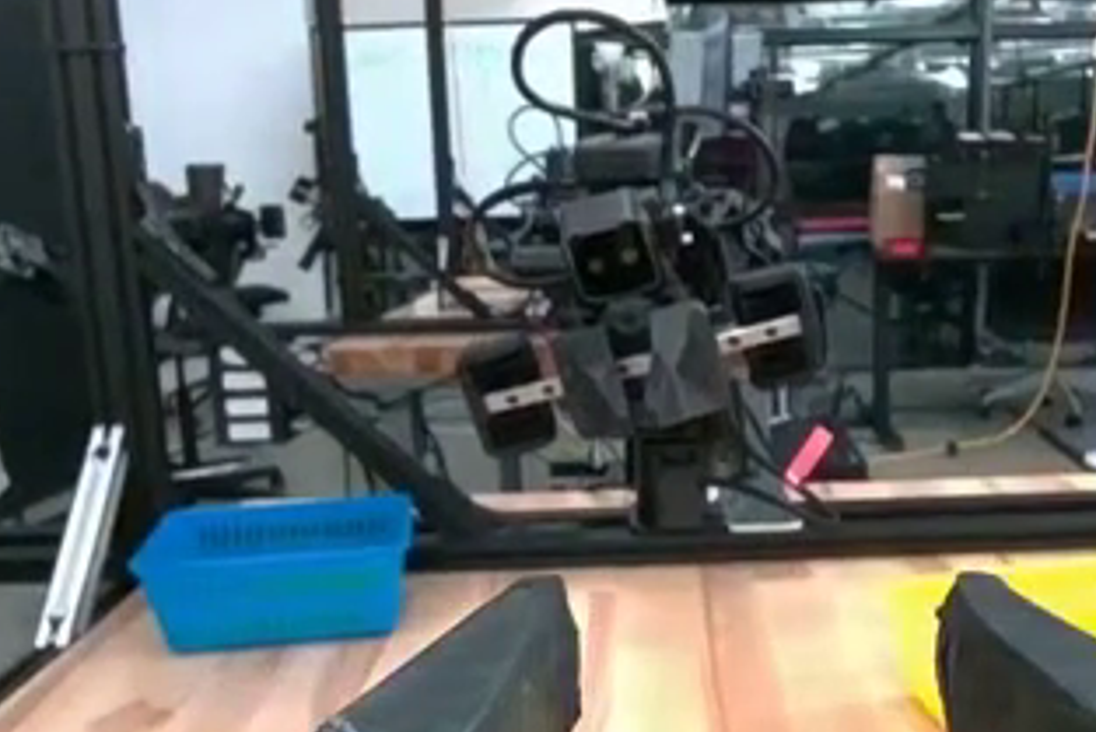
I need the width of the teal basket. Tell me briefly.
The teal basket measures 14.1 cm across.
